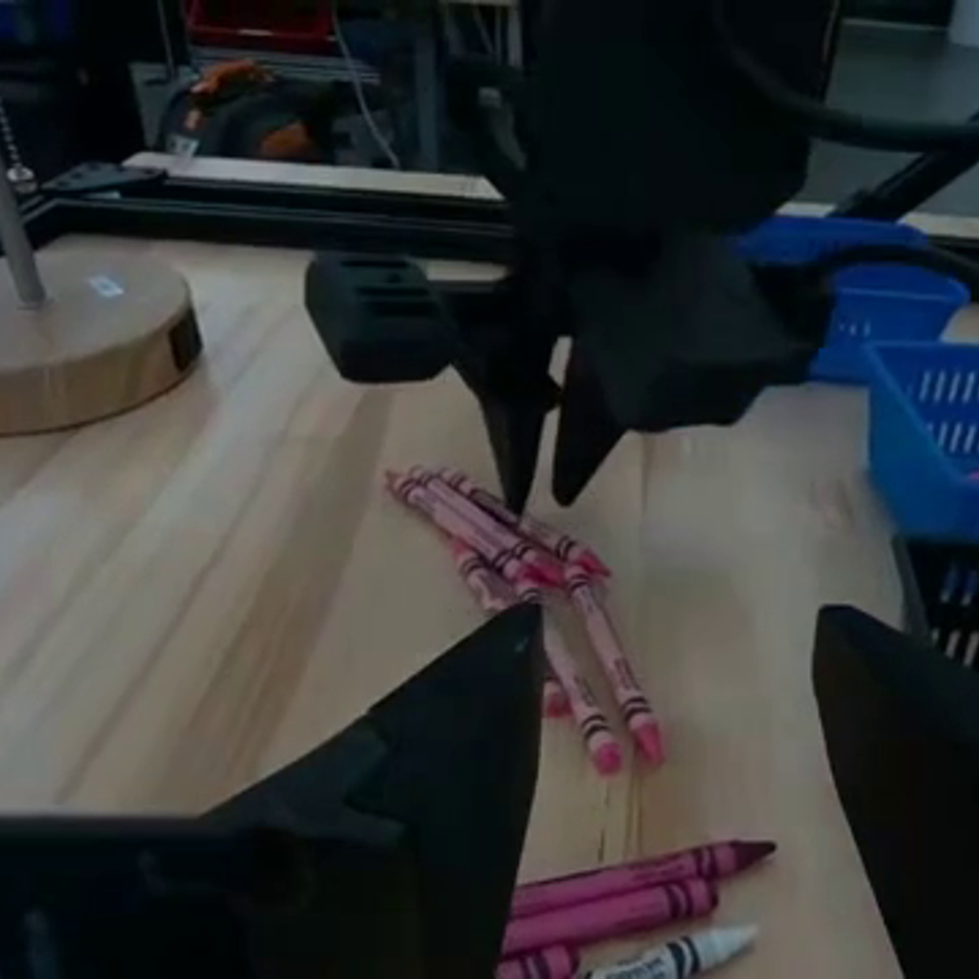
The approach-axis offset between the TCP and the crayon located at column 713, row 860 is 9.2 centimeters.
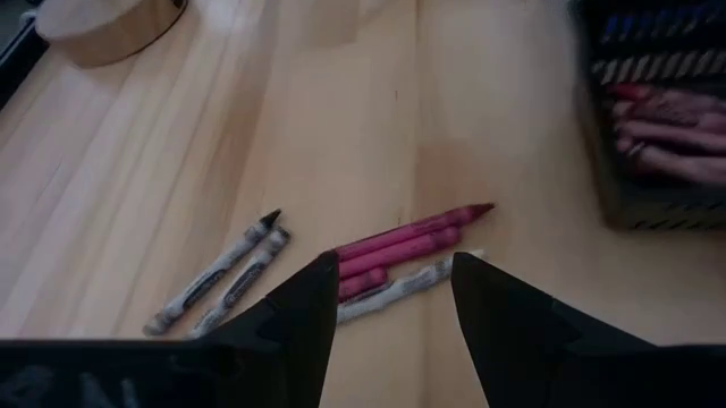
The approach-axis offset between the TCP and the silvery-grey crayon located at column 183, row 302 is 6.9 centimeters.
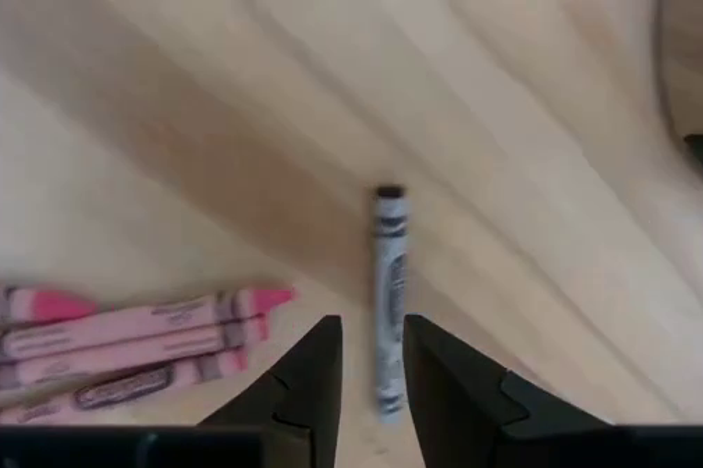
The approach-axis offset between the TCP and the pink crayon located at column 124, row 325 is 1.2 centimeters.
